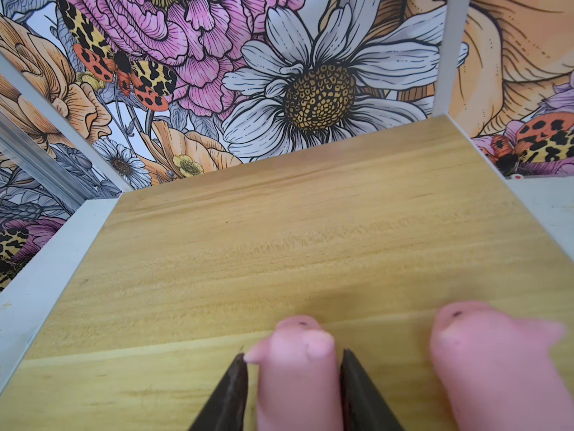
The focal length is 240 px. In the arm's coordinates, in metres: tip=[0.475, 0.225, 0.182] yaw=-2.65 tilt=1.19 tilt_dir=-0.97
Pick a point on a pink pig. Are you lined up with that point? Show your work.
Pink pig: pixel (299, 398)
Where the gripper would land, going straight down: (291, 365)
Error right in the picture ≈ 0.004 m
Error up in the picture ≈ -0.011 m
Picture right, in the arm's axes = (cos(yaw), sin(yaw)) = (cos(-2.65), sin(-2.65)) = (-0.882, -0.472)
Picture up, in the arm's axes = (-sin(yaw), cos(yaw)) = (0.472, -0.882)
Move = error right × picture right + error up × picture up = 0.004 × (-0.882, -0.472) + (-0.011) × (0.472, -0.882) = (-0.009, 0.008) m
New position = tip + move = (0.475, 0.225) + (-0.009, 0.008) = (0.466, 0.233) m
Length of the move = √((-0.009)² + 0.008²) = 0.012 m
Lined up (within 0.02 m)? 0.012 < 0.02, so yes
